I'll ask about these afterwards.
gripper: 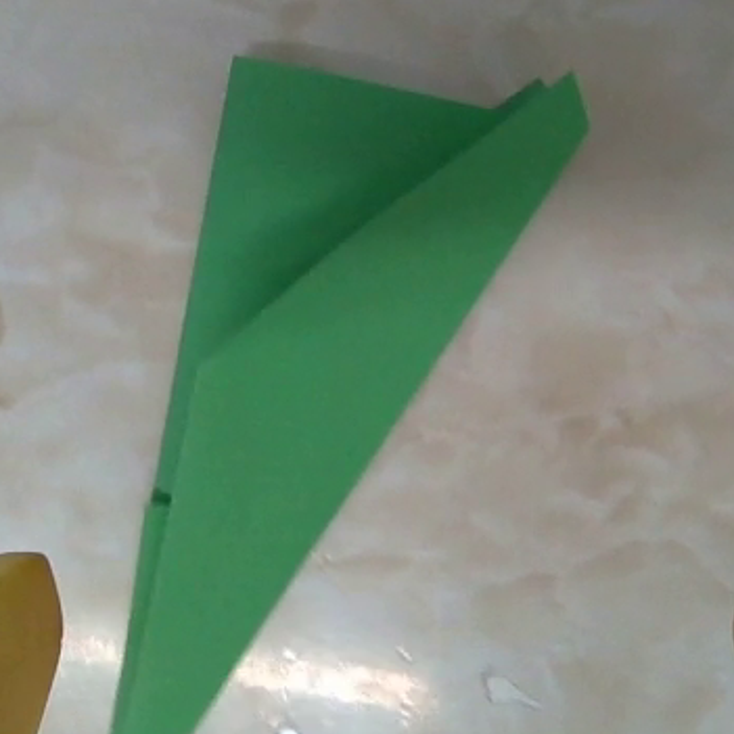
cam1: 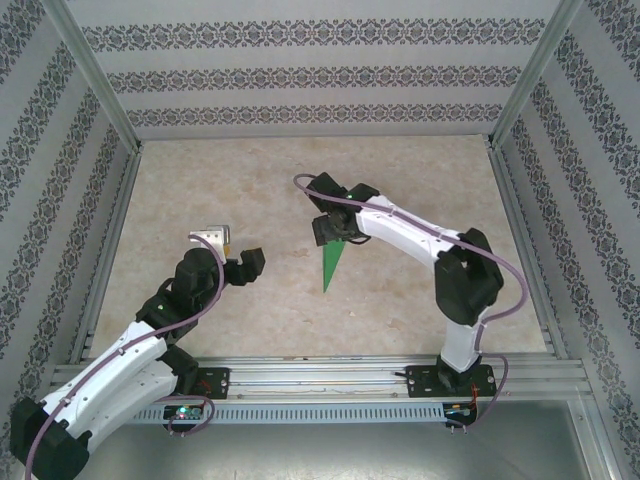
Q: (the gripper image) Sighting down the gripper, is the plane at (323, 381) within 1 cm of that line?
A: nope
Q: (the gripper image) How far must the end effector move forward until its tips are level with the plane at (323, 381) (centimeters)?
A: about 8.0 cm
